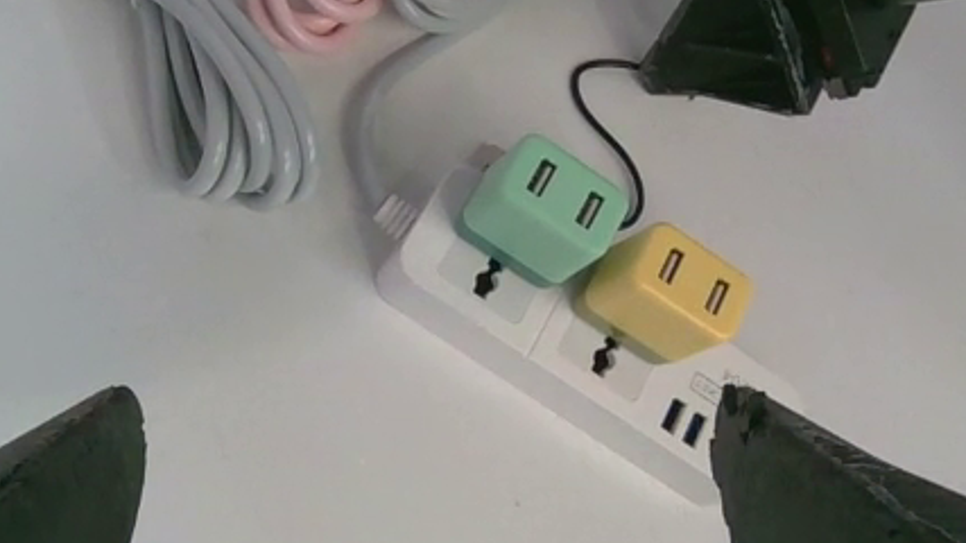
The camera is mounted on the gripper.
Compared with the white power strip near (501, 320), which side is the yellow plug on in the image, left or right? right
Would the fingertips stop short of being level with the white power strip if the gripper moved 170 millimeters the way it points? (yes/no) no
